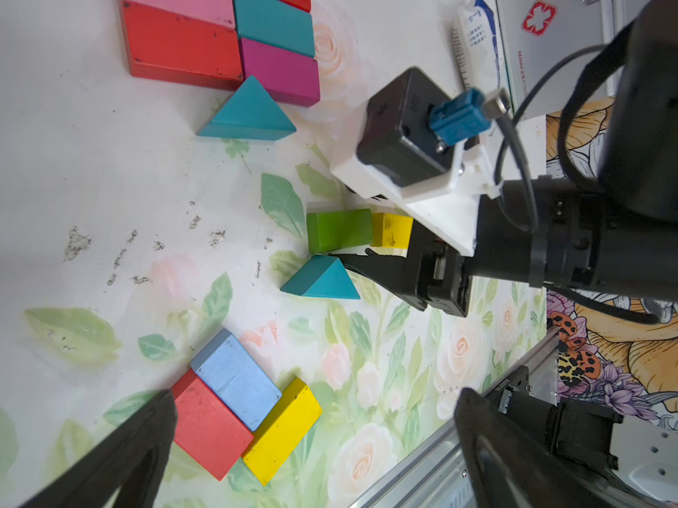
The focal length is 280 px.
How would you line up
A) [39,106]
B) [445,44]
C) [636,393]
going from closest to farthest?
[39,106], [445,44], [636,393]

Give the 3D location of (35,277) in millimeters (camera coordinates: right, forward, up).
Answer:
(-145, 126, -10)

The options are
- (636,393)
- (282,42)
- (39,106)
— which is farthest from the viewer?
(636,393)

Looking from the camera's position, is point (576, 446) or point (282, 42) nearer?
point (282, 42)

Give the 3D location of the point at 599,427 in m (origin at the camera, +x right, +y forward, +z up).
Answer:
(0.316, 0.377, -0.198)

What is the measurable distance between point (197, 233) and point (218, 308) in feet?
0.158

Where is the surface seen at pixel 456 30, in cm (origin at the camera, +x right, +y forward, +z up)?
(13.7, 34.0, 24.8)

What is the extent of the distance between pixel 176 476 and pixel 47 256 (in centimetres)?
14.2

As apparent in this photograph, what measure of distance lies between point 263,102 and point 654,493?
51.6cm

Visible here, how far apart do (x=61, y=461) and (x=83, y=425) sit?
0.016 m

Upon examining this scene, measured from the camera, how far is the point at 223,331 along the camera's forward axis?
0.602ft

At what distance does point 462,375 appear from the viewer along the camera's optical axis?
403 millimetres

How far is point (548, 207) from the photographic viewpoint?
163mm

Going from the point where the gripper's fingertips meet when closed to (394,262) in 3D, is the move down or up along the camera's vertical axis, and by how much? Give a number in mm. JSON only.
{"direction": "up", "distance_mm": 43}

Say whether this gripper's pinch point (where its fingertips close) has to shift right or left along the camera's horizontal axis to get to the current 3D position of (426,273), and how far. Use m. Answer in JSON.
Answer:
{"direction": "right", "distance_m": 0.063}

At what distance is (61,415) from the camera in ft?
0.442

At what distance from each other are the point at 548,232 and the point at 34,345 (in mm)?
265

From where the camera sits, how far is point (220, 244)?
0.601 feet

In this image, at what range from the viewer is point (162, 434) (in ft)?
0.282

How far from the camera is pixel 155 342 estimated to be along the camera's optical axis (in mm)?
161

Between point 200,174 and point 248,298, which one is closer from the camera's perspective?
point 200,174

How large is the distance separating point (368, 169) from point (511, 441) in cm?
10.6

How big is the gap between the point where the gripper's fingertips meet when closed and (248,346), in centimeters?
12.0

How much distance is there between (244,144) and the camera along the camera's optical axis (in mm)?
190

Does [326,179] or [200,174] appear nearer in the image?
[200,174]

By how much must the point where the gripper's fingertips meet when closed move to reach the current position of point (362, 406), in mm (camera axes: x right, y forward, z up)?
(28, 181, -87)

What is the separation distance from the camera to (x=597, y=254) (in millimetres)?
153
